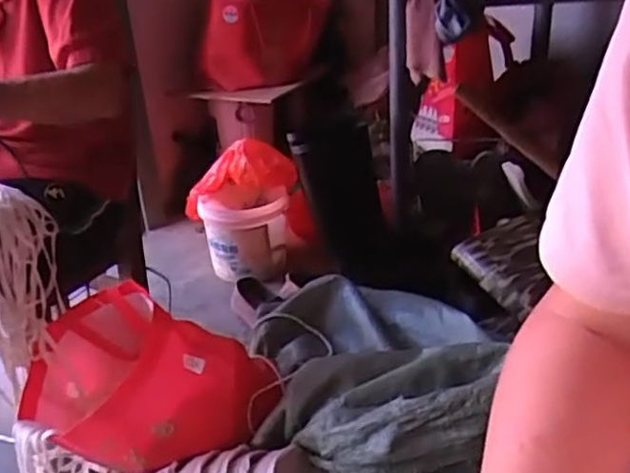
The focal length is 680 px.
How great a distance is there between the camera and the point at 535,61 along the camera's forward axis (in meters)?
1.561

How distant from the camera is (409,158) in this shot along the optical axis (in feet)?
5.155

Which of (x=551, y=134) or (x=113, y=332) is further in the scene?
(x=551, y=134)

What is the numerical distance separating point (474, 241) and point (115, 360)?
2.243ft

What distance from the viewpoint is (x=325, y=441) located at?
89.9cm

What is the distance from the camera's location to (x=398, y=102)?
1.424 m

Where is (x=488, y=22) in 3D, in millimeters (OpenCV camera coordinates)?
(359, -449, 1450)

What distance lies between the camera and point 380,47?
185.6cm

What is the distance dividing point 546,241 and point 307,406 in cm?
60.9

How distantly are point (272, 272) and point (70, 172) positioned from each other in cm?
66.6

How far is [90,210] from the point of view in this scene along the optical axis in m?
1.043

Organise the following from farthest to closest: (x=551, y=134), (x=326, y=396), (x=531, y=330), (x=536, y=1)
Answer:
(x=551, y=134) > (x=536, y=1) > (x=326, y=396) > (x=531, y=330)

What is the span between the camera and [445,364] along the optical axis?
92.6cm

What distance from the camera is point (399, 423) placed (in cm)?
87.0

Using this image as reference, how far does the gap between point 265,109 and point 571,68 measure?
738 mm

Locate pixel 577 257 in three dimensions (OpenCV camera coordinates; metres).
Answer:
(0.140, 0.011, 0.380)

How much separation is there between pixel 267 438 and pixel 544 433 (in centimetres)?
60.5

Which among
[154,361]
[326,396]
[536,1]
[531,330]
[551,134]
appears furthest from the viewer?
[551,134]

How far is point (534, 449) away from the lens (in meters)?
0.405

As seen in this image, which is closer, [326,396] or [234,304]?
[326,396]

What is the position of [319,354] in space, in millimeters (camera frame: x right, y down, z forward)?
(4, 183, 1067)

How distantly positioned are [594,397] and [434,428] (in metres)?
0.478
